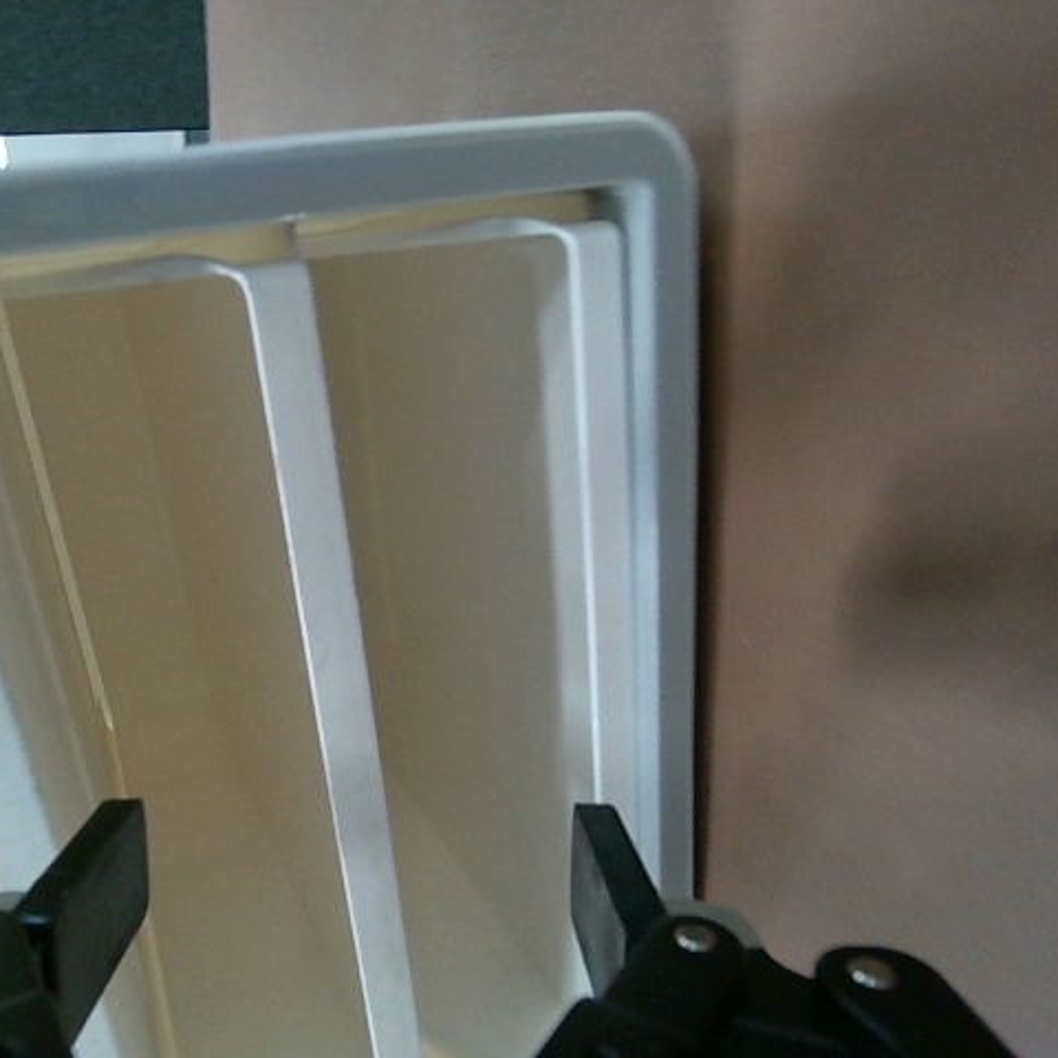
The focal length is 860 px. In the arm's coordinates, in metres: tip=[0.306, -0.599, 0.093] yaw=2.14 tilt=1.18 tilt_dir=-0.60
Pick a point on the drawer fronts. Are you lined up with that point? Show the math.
Drawer fronts: at (325, 660)
Spot straight below the gripper: (749, 718)
Error right in the picture ≈ -0.017 m
Error up in the picture ≈ 0.035 m
Picture right, in the arm's axes = (cos(yaw), sin(yaw)) = (cos(2.14), sin(2.14)) = (-0.539, 0.842)
Picture up, in the arm's axes = (-sin(yaw), cos(yaw)) = (-0.842, -0.539)
Move = error right * picture right + error up * picture up = -0.017 * (-0.539, 0.842) + 0.035 * (-0.842, -0.539) = (-0.020, -0.033) m
Goal = tip + move = (0.306, -0.599) + (-0.020, -0.033) = (0.286, -0.632) m
Length of the move = sqrt((-0.020)^2 + (-0.033)^2) = 0.039 m
Lined up (within 0.02 m)? 0.039 >= 0.02, so no
